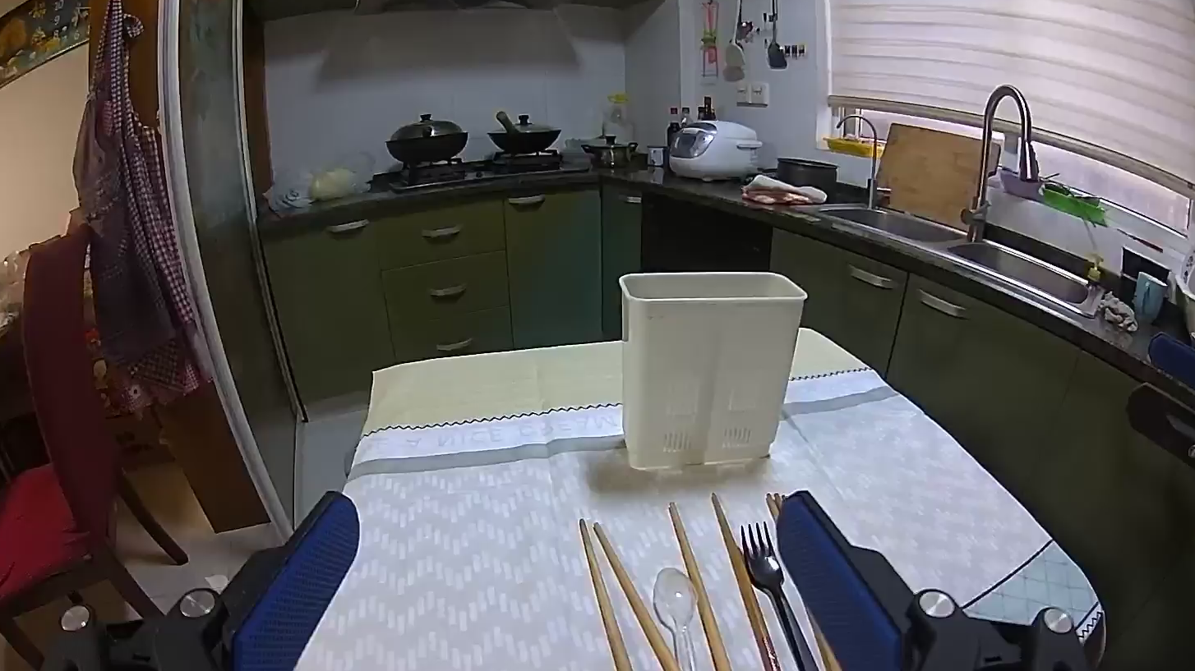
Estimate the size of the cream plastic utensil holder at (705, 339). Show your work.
Actual span ≈ 16.6 cm
Edges: (712, 273), (717, 462)
Span in pixels = sqrt((717 - 712)^2 + (462 - 273)^2) = 189 px
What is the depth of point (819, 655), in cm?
24.9
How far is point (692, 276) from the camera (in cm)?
41.5
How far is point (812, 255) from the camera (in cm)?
107.5
